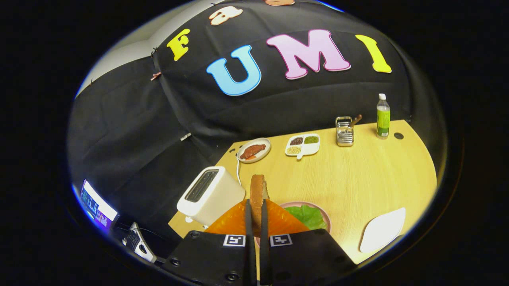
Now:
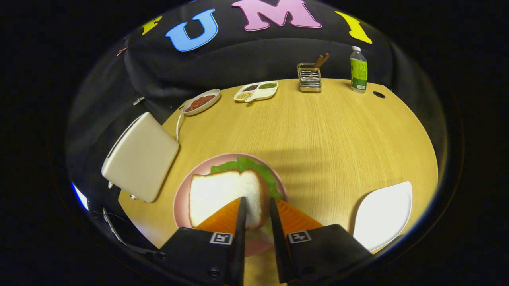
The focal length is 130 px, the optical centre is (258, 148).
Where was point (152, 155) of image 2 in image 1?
[228, 199]
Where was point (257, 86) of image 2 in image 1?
[303, 140]
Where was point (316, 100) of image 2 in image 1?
[349, 154]
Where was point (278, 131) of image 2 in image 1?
[324, 184]
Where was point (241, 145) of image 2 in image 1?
[299, 194]
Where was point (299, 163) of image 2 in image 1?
[337, 206]
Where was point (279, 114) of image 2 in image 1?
[323, 169]
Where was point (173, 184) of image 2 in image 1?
hidden
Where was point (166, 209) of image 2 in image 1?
hidden
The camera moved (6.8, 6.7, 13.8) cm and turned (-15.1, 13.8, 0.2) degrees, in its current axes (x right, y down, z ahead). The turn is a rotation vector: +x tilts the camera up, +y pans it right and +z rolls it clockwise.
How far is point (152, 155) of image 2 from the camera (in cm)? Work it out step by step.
In image 1: (228, 199)
Lens distortion: too large to triangulate
Depth ≈ 23.5 cm
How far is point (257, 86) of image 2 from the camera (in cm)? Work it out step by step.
In image 1: (303, 140)
Lens distortion: too large to triangulate
Depth ≈ 45.8 cm
